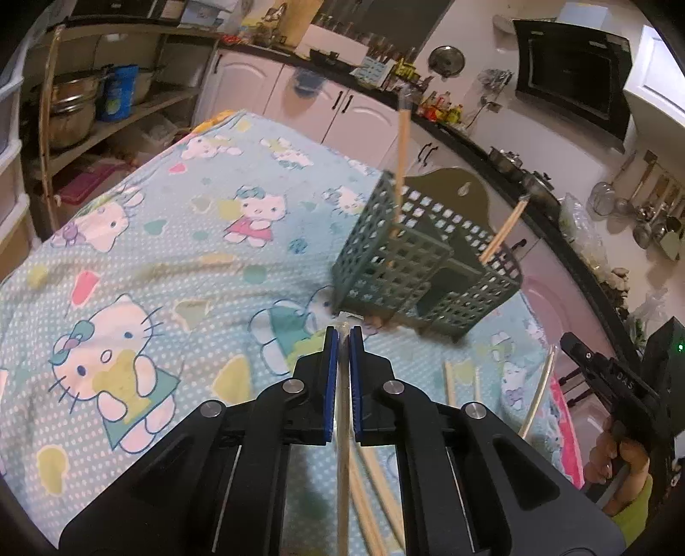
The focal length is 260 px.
How far away from the viewer does the green utensil basket at (424, 265) sit?
roughly 215mm
From where this photo was taken, how far away is point (322, 442)?
roughly 66mm
How far away from the viewer does the table at (141, 239) sit?
roughly 190mm
Which is further off, point (277, 139) or point (336, 335)?
point (277, 139)
Distance from camera to point (125, 206): does it exceed 100mm?
yep
